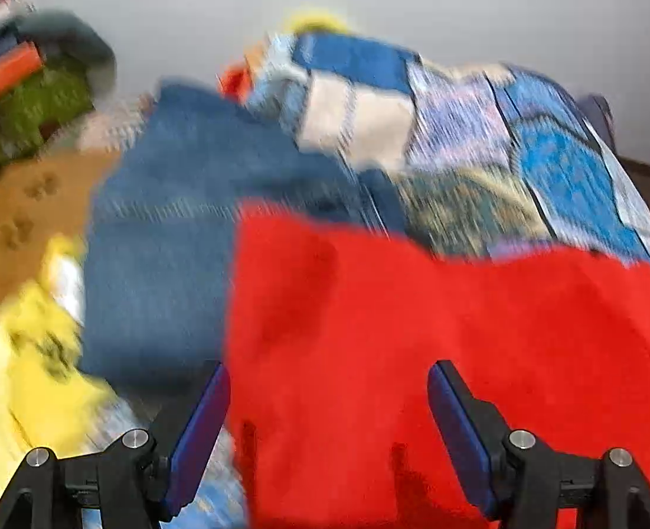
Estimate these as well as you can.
Operator: In the actual world, the spot at pixel 192,214 is how far from the spot at pixel 121,332?
Robot: 3.7 in
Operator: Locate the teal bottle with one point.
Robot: Not found
Operator: What is the distance between the camera and the large red garment located at 387,357?
Robot: 7.6 in
